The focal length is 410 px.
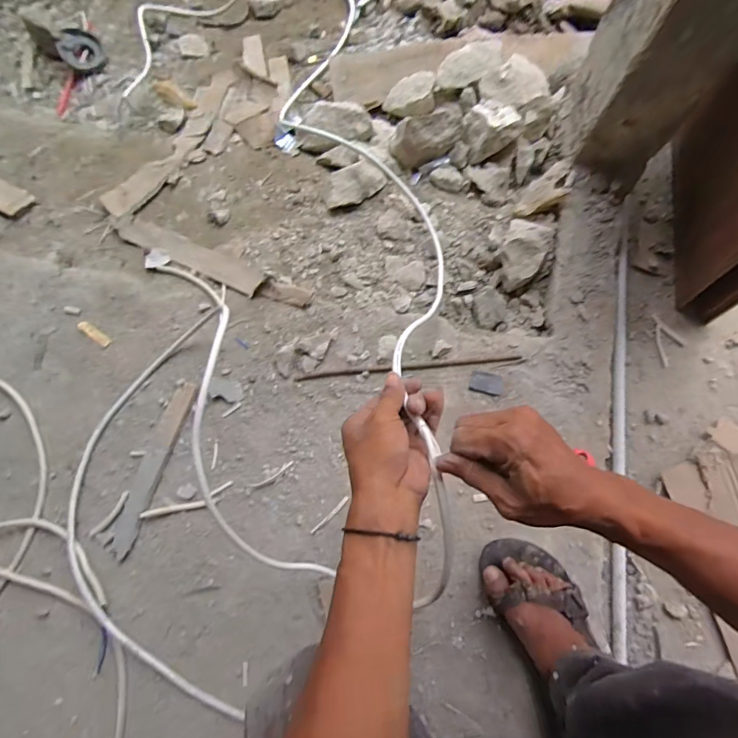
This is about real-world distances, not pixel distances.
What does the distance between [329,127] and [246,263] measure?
0.322m

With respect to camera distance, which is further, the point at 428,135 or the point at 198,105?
the point at 198,105

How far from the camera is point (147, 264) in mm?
710

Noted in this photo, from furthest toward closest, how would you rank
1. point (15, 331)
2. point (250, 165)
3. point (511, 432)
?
point (250, 165), point (15, 331), point (511, 432)

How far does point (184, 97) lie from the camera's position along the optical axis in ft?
2.853

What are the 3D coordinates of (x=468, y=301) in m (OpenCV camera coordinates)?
(0.174, -0.118, 0.715)

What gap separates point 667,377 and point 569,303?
223 millimetres

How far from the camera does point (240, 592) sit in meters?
0.572

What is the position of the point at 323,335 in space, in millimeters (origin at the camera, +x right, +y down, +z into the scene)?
(-73, -54, 659)

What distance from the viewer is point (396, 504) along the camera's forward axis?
331 mm

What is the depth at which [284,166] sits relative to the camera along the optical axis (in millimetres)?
789

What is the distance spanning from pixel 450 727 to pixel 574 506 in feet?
1.434

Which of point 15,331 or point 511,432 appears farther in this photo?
point 15,331

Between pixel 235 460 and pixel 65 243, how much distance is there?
0.507 metres

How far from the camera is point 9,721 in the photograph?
21.22 inches

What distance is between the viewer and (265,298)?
67.8 cm

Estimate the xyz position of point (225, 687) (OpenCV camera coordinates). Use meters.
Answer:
(-0.194, 0.430, 0.551)

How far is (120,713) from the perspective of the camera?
0.538 m

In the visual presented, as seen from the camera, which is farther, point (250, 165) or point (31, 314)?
point (250, 165)

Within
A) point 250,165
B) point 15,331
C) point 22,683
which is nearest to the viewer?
point 22,683

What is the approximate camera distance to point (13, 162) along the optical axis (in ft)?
2.600

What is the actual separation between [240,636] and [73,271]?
64.8cm

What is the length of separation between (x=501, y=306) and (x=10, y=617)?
872 millimetres
